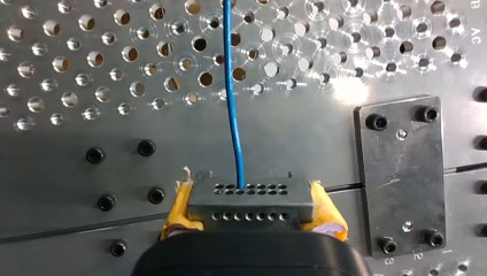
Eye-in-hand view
Is the black plate at <402, 173> more than 12 cm wide, edge to edge? Nope.
Roughly how long would you say the black plate at <402, 173> is? Approximately 10.1 cm.
Give me the depth of the perforated table at <86, 74>. Approximately 20.1 cm.
